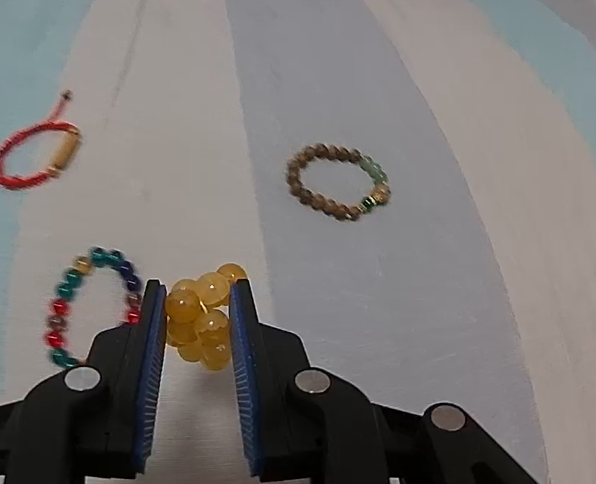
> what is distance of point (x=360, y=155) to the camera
About 0.290 metres from the camera.
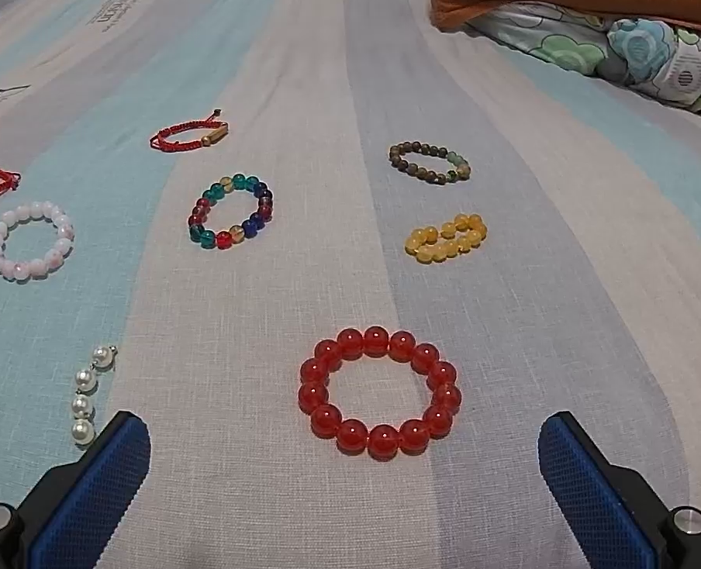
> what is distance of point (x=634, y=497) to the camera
About 0.072 metres from the camera.
